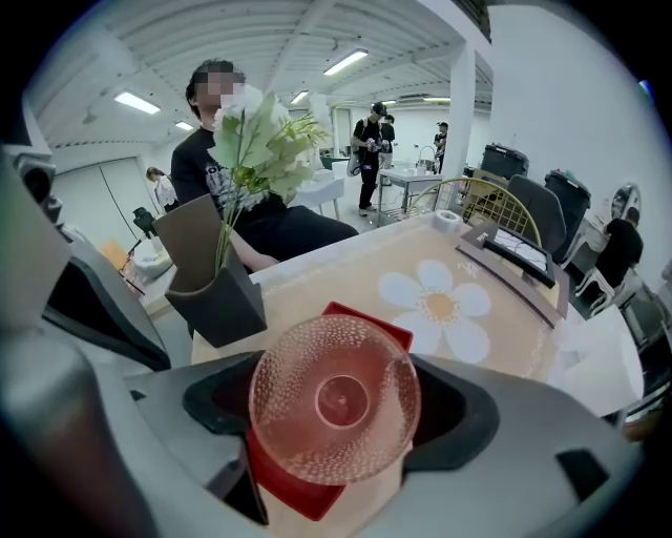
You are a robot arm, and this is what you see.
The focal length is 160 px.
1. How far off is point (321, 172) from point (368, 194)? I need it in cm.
around 93.2 centimetres
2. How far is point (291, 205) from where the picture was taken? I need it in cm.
around 71.1 centimetres
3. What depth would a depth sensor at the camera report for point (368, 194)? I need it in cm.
around 220.0 centimetres
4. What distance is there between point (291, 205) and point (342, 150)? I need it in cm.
around 509.6 centimetres
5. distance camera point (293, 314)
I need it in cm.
around 20.6 centimetres
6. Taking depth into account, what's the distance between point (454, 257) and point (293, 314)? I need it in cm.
around 29.7 centimetres
